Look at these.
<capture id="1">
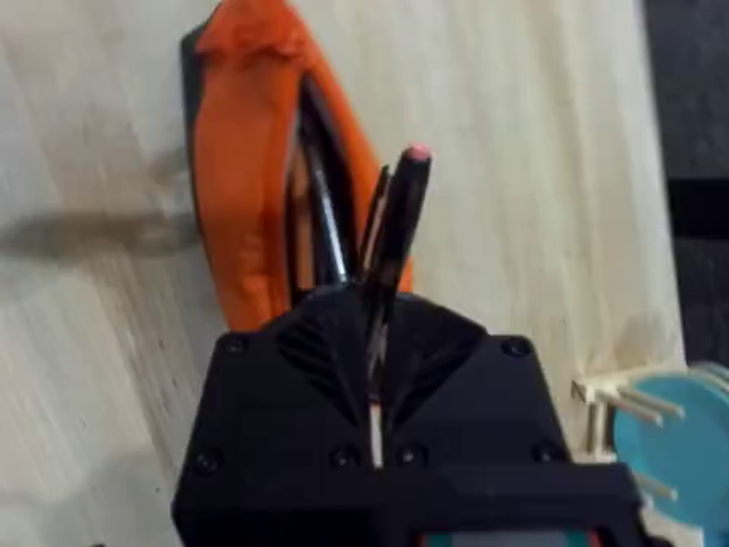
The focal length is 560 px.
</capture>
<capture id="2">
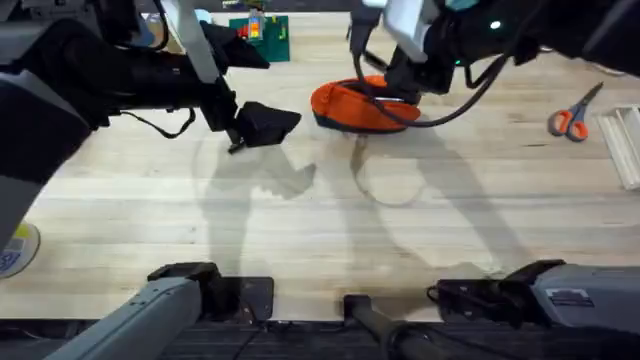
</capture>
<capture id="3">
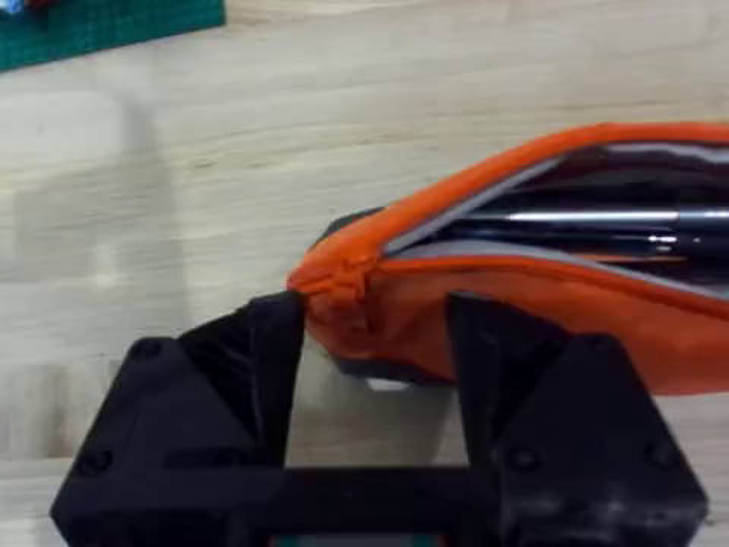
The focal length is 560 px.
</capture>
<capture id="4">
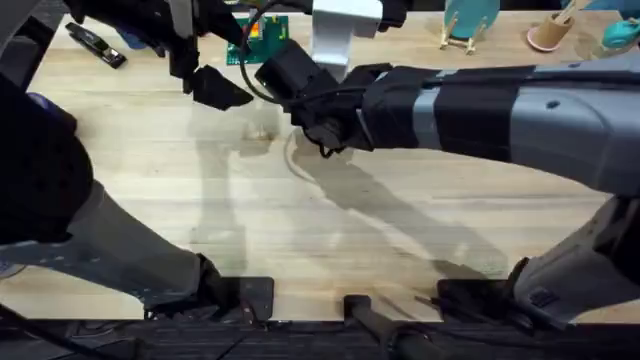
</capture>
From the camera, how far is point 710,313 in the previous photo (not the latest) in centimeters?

Point 710,313 in the previous photo (not the latest) is at a depth of 19.1 centimetres.

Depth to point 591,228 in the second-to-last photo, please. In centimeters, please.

Point 591,228 in the second-to-last photo lies at roughly 22.7 centimetres from the camera.

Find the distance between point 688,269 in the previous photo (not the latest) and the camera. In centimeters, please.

The estimated depth of point 688,269 in the previous photo (not the latest) from the camera is 22.1 centimetres.

